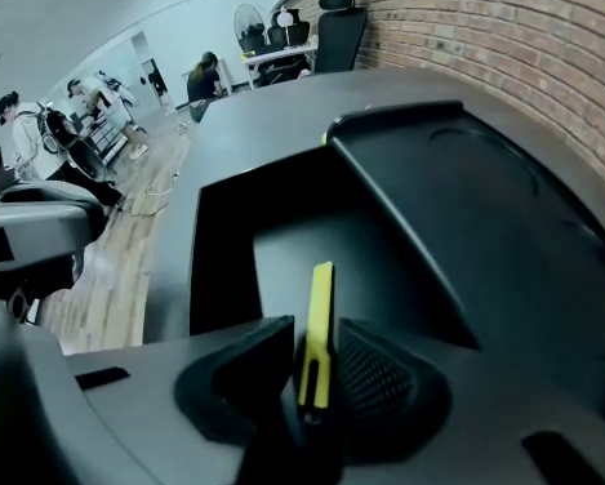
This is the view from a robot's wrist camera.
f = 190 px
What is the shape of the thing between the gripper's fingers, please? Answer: It is long, narrow and fairly flat, with a slot near one end.
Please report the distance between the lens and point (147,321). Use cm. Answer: 14.6 centimetres
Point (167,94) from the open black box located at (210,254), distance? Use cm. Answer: 536.6 centimetres
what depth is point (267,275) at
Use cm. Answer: 15.4 centimetres
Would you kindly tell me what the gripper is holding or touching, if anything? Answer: A slim yellow object with a slot
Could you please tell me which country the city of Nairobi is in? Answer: Kenya
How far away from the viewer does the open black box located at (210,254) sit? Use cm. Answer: 12.9 centimetres
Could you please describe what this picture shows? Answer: A wide-angle view from a gripper shows a slim yellow object between its black fingers above an open black container on a dark table, with a few people and office furniture in the background near a brick wall.
